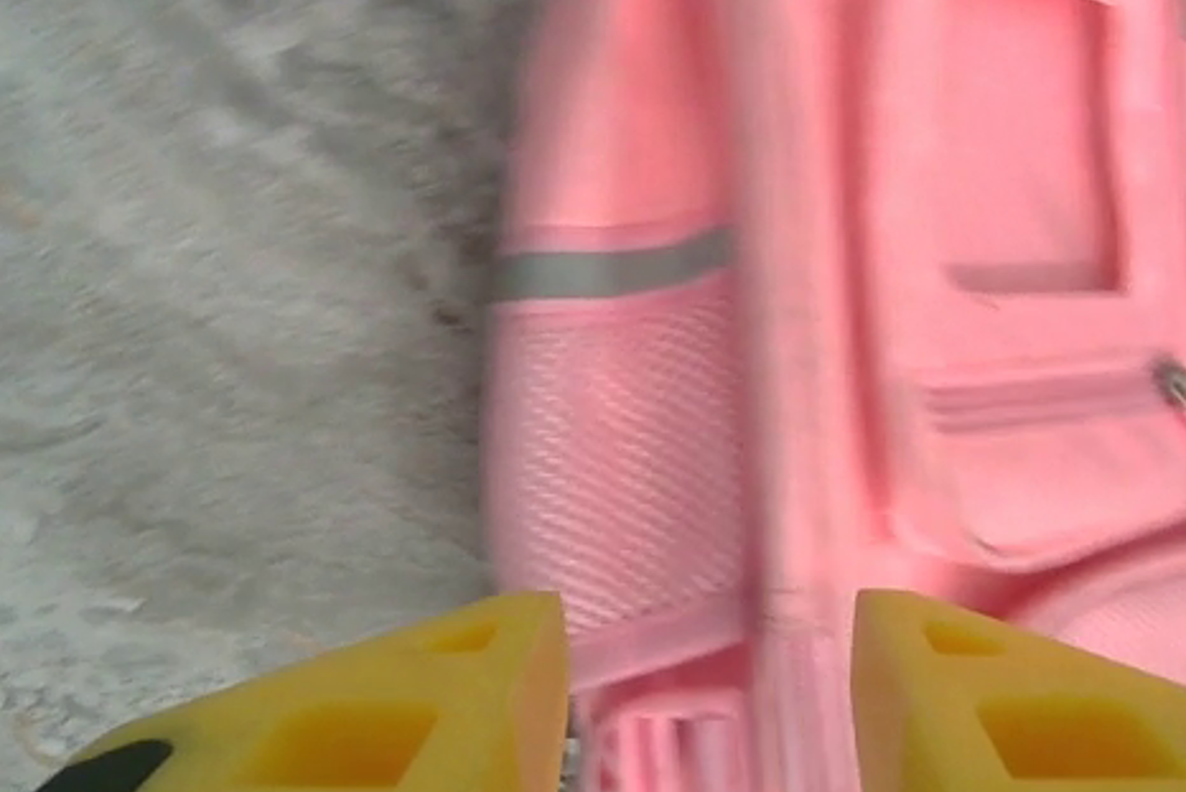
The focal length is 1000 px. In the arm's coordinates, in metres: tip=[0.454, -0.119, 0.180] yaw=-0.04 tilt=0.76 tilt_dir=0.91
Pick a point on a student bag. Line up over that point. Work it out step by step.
Student bag: at (1014, 299)
Going straight down, the gripper lands at: (376, 512)
Offset right in the image ≈ 0.127 m
Offset up in the image ≈ 0.048 m
Image right, in the arm's axes = (cos(yaw), sin(yaw)) = (cos(-0.04), sin(-0.04)) = (0.999, -0.040)
Image up, in the arm's axes = (-sin(yaw), cos(yaw)) = (0.040, 0.999)
Move = offset right · image right + offset up · image up = 0.127 · (0.999, -0.040) + 0.048 · (0.040, 0.999) = (0.129, 0.043) m
Target = tip + move = (0.454, -0.119) + (0.129, 0.043) = (0.583, -0.076) m
Length of the move = √(0.129² + 0.043²) = 0.136 m
Lined up before the move (within 0.02 m)? 0.136 ≥ 0.02, so no
